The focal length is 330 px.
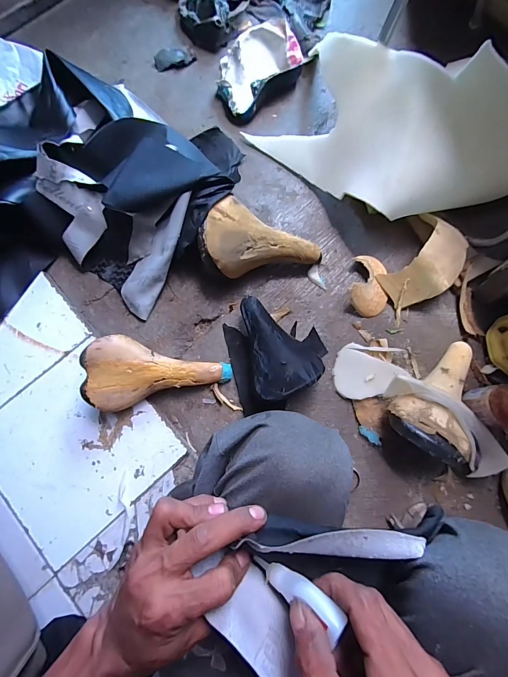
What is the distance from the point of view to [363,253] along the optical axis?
69.6 cm

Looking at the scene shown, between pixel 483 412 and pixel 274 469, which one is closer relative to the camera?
pixel 274 469

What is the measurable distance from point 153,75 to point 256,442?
35.97 inches

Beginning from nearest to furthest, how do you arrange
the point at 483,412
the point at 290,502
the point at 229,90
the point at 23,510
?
the point at 290,502 < the point at 483,412 < the point at 23,510 < the point at 229,90

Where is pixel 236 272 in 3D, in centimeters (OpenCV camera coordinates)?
(-3.3, -12.6, 63.2)

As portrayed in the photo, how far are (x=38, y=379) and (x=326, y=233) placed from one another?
64.3 centimetres

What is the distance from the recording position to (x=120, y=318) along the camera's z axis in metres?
0.683

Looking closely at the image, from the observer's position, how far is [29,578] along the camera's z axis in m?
0.563

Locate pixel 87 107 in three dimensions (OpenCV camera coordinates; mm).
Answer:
(-368, -511, 738)

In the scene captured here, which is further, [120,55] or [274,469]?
[120,55]

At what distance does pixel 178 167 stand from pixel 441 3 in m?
0.743

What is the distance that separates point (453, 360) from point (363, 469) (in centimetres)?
25.8

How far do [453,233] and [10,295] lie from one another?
87.1 centimetres

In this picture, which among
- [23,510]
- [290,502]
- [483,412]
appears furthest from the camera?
[23,510]

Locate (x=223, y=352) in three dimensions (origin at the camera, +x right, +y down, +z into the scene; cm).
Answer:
(-6.0, 2.8, 65.5)

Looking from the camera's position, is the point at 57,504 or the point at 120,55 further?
the point at 120,55

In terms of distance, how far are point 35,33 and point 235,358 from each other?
920 mm

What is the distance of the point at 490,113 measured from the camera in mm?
559

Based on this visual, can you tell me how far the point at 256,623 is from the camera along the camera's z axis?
0.248m

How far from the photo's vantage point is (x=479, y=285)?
652 mm

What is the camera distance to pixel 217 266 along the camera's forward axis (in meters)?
0.609

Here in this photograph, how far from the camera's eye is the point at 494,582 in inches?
9.14

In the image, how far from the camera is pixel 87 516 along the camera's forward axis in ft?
1.928
